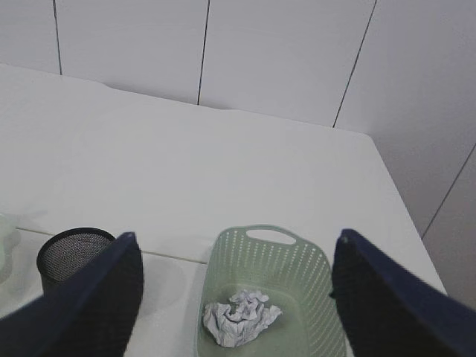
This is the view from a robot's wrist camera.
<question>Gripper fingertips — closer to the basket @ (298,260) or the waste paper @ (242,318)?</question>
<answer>The waste paper.</answer>
